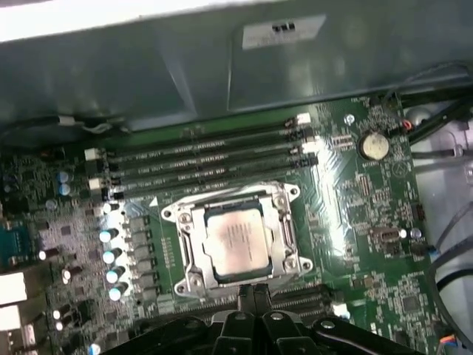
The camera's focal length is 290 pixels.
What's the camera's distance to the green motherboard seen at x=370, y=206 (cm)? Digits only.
22.4
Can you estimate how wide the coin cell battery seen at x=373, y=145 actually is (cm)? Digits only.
2.4
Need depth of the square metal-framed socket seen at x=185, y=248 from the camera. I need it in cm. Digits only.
21.3
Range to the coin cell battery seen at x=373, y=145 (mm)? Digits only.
219
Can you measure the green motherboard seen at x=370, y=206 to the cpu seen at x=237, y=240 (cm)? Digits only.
10.6
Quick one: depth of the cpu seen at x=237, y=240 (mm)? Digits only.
211
